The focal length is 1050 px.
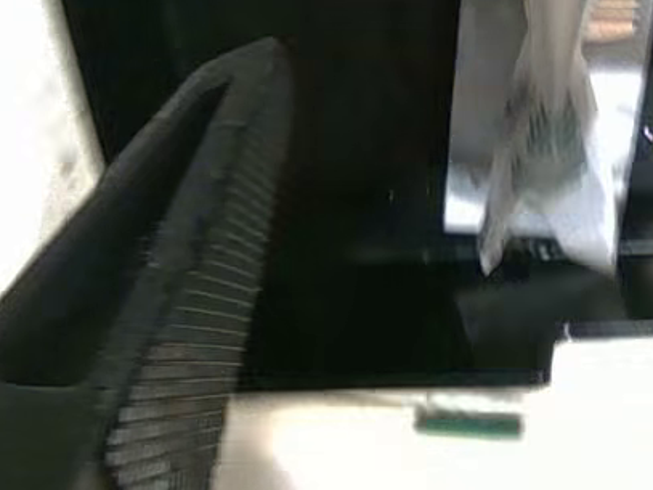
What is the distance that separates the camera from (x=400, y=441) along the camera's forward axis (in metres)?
0.300

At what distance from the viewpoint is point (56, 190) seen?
274 millimetres

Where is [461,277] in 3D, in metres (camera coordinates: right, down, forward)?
(0.031, 0.007, 0.240)

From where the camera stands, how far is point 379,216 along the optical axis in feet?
0.806

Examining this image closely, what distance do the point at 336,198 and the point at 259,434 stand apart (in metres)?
0.090

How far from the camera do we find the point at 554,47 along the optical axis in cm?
19.8

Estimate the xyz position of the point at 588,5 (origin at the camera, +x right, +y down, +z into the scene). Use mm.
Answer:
(50, -46, 194)

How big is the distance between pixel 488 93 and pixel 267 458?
0.136 metres

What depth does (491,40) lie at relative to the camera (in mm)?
218

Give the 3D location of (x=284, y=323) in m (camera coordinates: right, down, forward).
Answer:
(-0.008, 0.017, 0.240)

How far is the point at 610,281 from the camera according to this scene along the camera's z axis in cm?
22.7

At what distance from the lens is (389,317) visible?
0.235 meters

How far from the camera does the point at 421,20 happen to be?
22.7 cm

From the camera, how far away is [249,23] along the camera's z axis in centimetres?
23.2
